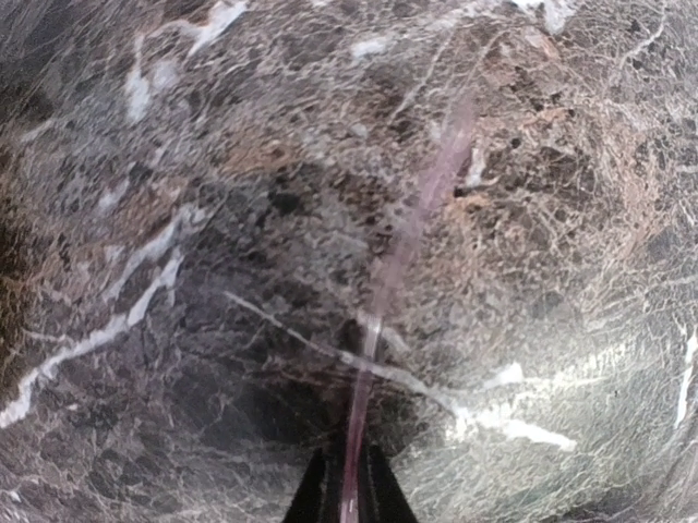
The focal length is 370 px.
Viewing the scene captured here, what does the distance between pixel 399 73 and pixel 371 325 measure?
0.063 m

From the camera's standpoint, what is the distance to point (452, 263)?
89 millimetres

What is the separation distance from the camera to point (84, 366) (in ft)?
0.316

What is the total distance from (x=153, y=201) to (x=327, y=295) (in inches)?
2.05

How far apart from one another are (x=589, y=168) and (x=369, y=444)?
0.320ft

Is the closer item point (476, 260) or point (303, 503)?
point (303, 503)

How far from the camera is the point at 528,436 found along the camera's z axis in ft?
0.309

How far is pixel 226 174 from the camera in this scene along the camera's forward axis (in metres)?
0.088

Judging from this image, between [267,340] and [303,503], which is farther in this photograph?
[267,340]

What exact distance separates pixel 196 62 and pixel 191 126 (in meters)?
0.018

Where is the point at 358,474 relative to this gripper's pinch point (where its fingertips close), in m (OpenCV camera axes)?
(0.003, 0.007, 0.004)

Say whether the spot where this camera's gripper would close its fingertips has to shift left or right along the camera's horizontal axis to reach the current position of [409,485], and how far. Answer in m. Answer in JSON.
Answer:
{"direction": "right", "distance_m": 0.018}

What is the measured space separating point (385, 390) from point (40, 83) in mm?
144

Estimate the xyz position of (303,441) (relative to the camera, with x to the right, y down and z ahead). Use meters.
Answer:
(-0.010, 0.050, 0.096)

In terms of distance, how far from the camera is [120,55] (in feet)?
0.277

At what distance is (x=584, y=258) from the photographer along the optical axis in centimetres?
8.7

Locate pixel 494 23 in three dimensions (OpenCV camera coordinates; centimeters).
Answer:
(4.2, -6.4, 8.0)

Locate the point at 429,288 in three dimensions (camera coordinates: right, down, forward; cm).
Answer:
(2.2, 0.6, 9.0)

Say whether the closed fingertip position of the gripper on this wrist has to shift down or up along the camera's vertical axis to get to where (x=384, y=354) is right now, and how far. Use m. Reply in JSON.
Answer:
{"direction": "up", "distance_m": 0.031}

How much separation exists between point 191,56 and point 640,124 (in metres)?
0.131

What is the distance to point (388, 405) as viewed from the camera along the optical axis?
0.094m

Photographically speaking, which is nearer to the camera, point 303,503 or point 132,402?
point 303,503

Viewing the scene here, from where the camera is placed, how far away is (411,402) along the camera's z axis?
9.4 centimetres

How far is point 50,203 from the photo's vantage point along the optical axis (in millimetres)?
90

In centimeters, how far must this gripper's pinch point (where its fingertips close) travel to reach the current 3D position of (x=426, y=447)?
2.3
